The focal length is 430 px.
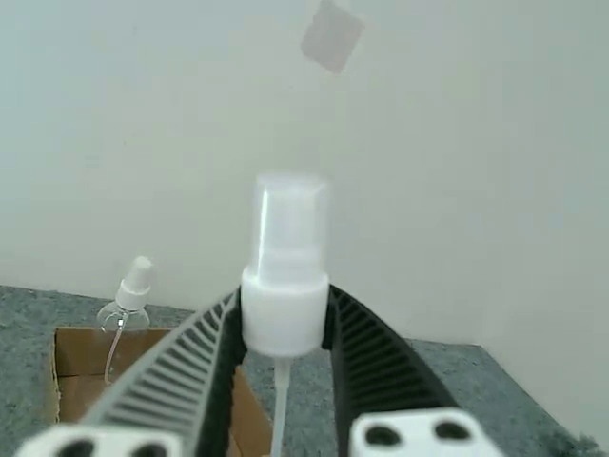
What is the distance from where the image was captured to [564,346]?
74.0cm

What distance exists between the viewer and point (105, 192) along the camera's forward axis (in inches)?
19.58

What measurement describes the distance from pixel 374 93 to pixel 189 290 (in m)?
0.361

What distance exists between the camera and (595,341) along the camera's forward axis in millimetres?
700

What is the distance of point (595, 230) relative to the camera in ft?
2.422

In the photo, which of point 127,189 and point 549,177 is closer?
point 127,189

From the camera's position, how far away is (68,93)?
0.423 meters

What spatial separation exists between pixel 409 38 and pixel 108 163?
1.258 ft

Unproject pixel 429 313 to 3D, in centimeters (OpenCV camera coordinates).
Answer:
(23.1, 14.8, 78.7)

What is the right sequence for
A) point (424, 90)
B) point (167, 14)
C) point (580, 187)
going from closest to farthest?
point (167, 14)
point (424, 90)
point (580, 187)

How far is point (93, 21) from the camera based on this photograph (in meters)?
0.398

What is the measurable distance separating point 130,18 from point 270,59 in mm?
143

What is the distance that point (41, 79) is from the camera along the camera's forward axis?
40.8 cm

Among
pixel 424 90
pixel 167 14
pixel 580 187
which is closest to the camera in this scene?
pixel 167 14

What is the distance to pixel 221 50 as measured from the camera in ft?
1.473

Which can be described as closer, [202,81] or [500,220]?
[202,81]

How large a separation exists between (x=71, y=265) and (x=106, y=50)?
265mm

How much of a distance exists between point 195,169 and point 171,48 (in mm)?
134

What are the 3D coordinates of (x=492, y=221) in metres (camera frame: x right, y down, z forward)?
(0.315, -0.019, 0.717)

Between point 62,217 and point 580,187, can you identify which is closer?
point 62,217

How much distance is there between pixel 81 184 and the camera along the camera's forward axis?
48.3 centimetres

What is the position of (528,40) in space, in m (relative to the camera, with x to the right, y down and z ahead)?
(0.301, -0.258, 0.576)

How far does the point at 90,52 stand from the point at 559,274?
2.625 feet
